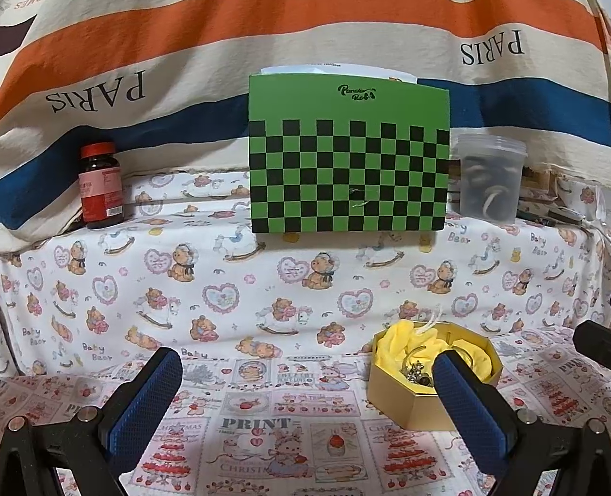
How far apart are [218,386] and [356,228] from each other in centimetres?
19.1

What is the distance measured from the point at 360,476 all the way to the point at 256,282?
18.9 centimetres

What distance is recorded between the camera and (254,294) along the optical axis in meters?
0.277

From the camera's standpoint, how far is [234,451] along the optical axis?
171 millimetres

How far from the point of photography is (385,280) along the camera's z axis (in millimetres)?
288

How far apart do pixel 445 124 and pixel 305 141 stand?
0.413 feet

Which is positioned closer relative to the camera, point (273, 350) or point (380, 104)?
point (380, 104)

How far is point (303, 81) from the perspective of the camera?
0.681 ft

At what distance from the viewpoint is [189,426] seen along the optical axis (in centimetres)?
19.2

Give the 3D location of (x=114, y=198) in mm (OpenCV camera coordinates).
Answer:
(-225, -61, 297)

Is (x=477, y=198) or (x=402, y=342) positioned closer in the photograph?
(x=402, y=342)

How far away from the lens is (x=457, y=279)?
0.957 feet

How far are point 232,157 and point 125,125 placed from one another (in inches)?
5.86

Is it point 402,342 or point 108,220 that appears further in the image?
point 108,220

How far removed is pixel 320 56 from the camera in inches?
12.47

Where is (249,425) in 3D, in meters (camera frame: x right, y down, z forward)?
(-0.043, 0.137, 0.199)

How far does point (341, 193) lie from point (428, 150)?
8.7 centimetres

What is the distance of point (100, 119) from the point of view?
25.1cm

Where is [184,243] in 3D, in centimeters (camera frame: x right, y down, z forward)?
(-11.3, -0.5, 26.3)

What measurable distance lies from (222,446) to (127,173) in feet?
1.157

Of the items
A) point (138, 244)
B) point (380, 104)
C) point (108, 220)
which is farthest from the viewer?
point (108, 220)

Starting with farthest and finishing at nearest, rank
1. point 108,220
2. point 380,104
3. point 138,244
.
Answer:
1. point 108,220
2. point 138,244
3. point 380,104

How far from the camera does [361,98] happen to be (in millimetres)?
215
